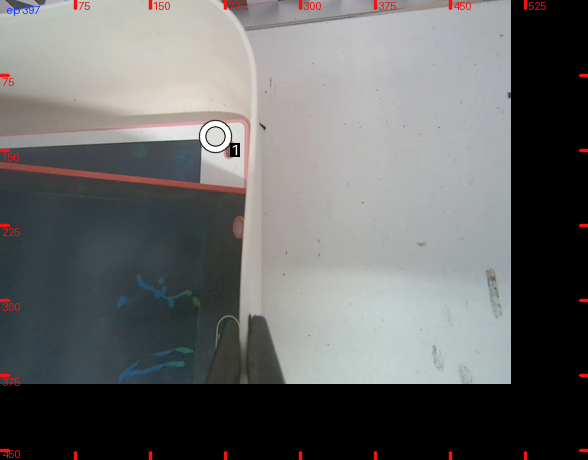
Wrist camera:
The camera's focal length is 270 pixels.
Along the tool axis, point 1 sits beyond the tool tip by 96 millimeters.
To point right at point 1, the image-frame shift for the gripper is up.
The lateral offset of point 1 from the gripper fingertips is 5 millimeters to the left.
